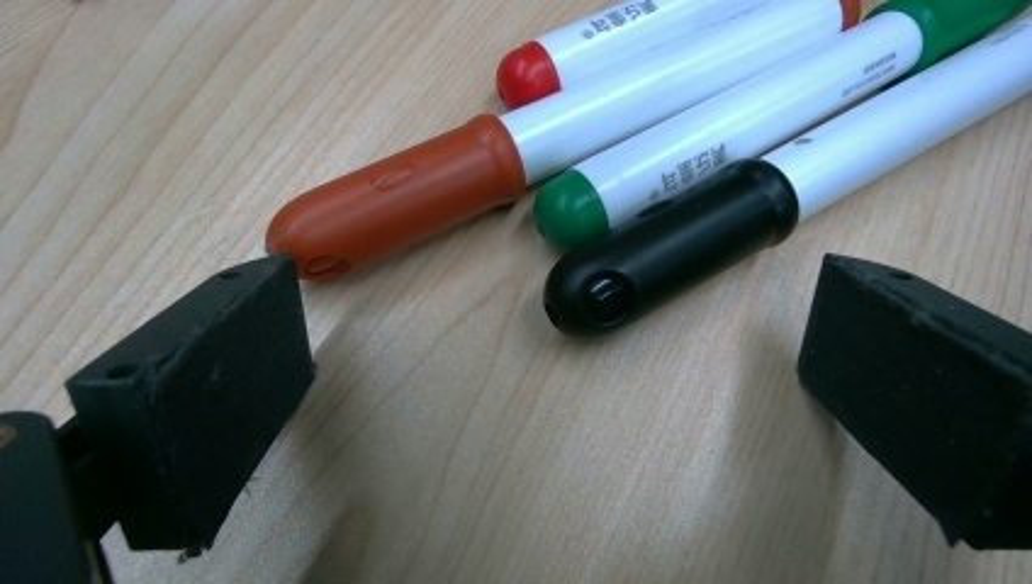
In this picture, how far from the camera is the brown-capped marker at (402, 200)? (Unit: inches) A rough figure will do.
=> 4 inches
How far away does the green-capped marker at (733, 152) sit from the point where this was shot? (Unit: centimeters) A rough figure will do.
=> 10 centimeters
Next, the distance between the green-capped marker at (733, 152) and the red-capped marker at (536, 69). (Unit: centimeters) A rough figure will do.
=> 4 centimeters
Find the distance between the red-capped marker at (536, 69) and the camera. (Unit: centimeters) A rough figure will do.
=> 11 centimeters
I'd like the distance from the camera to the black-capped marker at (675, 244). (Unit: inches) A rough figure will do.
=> 3 inches
